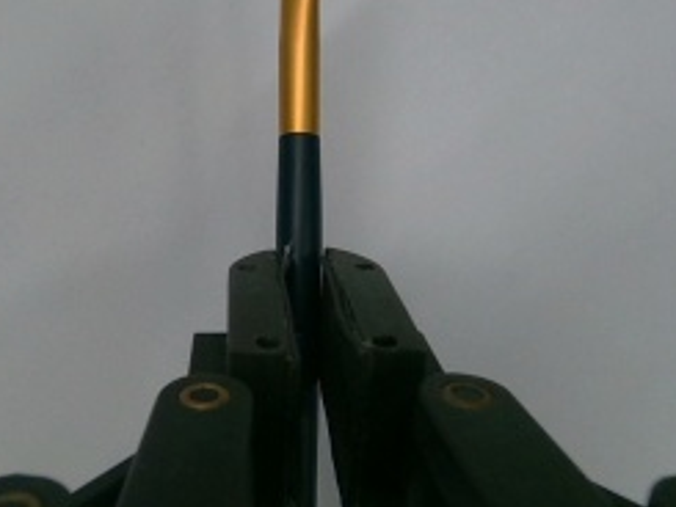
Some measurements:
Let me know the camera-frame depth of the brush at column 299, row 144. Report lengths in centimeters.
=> Approximately 9.3 cm
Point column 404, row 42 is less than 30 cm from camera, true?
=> Yep
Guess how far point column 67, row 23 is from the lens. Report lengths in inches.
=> Approximately 5.5 in
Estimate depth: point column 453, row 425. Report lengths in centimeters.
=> Approximately 6.8 cm
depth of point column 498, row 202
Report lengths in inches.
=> Approximately 5.6 in
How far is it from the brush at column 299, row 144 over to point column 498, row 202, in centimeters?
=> Approximately 6.4 cm
